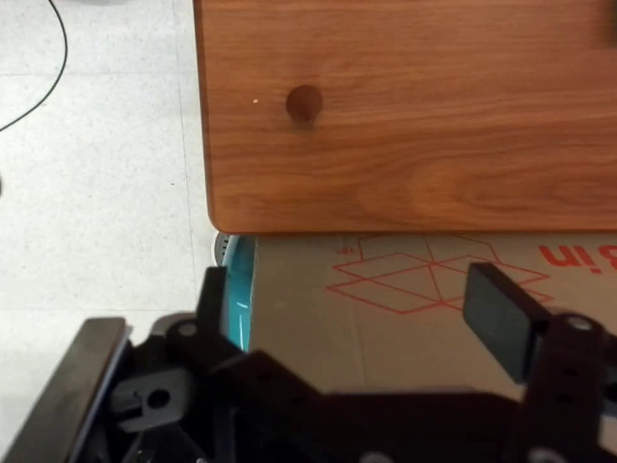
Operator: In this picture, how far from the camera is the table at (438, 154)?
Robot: The depth is 33.7 cm.
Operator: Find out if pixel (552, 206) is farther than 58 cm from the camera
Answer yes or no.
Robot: No
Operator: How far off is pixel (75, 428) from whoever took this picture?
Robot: About 7.8 cm.
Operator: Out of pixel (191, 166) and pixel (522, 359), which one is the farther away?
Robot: Looks like pixel (191, 166).
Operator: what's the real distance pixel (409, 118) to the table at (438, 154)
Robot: approx 3.3 cm
